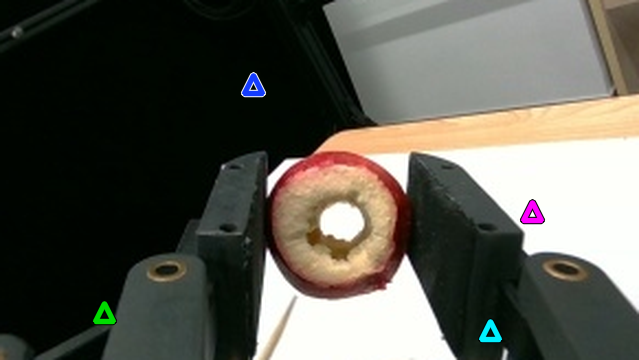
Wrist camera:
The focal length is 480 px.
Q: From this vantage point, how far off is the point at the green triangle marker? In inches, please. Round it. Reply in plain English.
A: In this image, the depth of the point at the green triangle marker is roughly 49 in.
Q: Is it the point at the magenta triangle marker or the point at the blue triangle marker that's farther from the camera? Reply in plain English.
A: When the point at the magenta triangle marker and the point at the blue triangle marker are compared by camera distance, the farther is the point at the blue triangle marker.
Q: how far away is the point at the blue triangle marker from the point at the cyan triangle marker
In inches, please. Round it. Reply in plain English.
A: The point at the cyan triangle marker and the point at the blue triangle marker sit about 62 in from each other.
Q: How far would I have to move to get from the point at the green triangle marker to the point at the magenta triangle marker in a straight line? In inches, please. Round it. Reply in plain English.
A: From the point at the green triangle marker to the point at the magenta triangle marker it is 48 in.
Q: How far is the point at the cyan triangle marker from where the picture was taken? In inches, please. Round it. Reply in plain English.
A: Seen from the camera, the point at the cyan triangle marker lies at a depth of 3 in.
